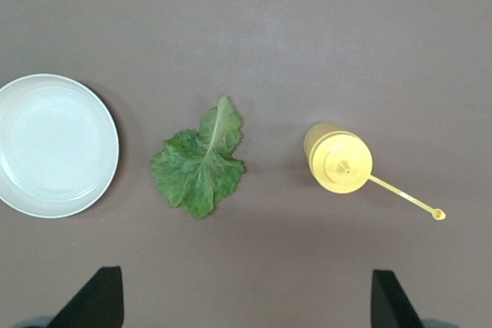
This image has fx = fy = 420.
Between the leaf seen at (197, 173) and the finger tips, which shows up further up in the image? The leaf seen at (197, 173) is further up in the image.
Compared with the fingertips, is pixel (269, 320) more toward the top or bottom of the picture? Pixel (269, 320) is nearer the bottom of the picture than the fingertips.
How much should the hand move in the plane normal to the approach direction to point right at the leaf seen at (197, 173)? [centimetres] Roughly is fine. The sideways and vertical offset from the gripper's axis to the leaf seen at (197, 173) is 10 centimetres to the left and 5 centimetres down.
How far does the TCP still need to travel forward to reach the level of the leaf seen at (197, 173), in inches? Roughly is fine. Roughly 16 inches ahead of the tips.
